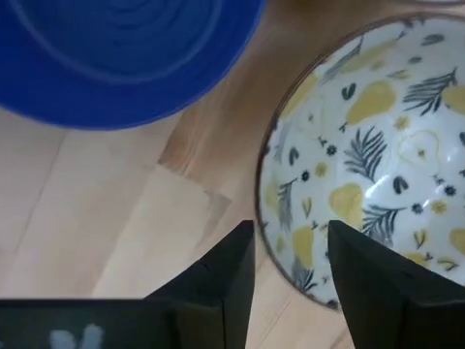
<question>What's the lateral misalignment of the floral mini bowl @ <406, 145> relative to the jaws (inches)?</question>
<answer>2.4 in right.</answer>
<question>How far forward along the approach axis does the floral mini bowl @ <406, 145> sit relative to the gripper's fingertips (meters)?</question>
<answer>0.054 m.</answer>
